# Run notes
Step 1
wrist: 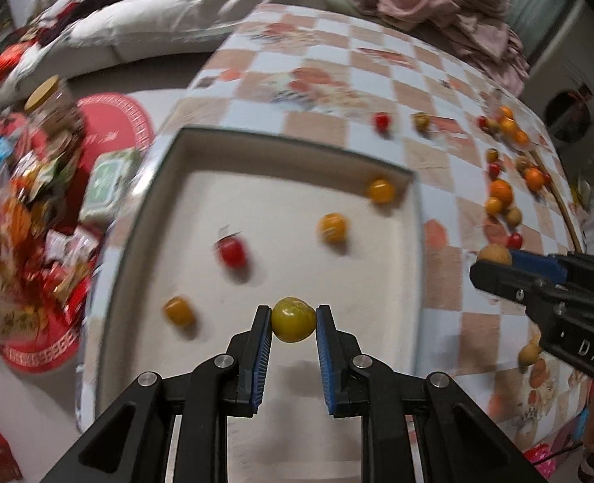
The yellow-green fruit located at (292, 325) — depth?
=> 10.9 cm
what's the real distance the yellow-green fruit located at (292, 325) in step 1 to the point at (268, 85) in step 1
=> 27.6 cm
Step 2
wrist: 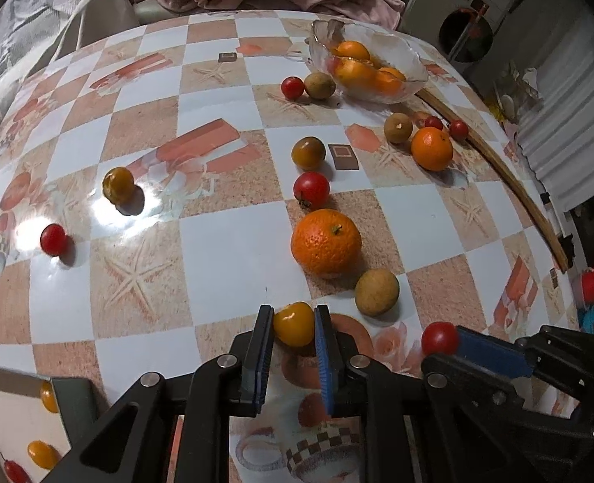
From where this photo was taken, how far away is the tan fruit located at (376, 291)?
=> 12.4 cm
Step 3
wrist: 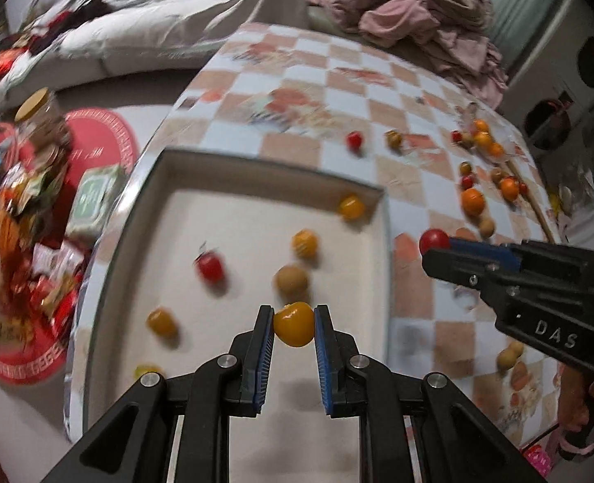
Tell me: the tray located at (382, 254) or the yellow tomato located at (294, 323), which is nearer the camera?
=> The yellow tomato
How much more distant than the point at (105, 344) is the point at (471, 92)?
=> 53.4 cm
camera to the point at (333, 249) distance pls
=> 22.3 cm
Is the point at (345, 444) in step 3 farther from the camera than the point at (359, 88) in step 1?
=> No
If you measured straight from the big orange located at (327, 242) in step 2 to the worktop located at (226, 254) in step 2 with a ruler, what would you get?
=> 5.8 cm
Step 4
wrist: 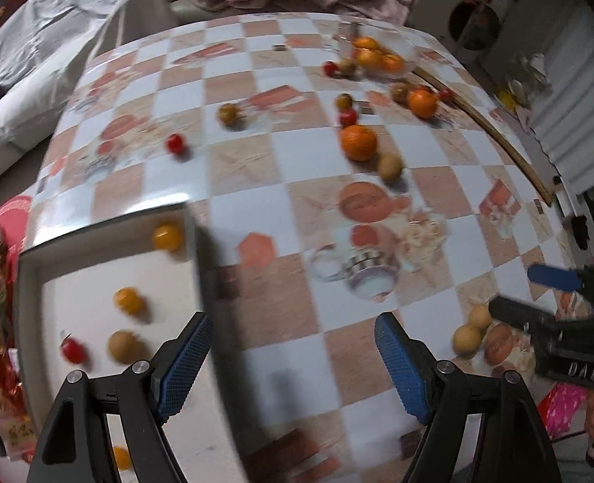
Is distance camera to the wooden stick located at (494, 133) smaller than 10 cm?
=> No
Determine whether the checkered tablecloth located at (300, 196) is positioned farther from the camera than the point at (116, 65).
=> No
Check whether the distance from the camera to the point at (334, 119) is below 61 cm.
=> Yes
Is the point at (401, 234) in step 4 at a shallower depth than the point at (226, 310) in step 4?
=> No
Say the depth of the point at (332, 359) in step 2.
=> 8.0 cm
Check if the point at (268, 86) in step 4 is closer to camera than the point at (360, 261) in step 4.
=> No
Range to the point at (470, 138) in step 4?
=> 27.8 cm
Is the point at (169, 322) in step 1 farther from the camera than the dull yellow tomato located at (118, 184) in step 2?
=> Yes
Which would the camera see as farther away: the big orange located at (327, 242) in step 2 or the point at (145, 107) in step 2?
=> The point at (145, 107) in step 2
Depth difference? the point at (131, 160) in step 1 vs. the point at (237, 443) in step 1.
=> 23.1 cm
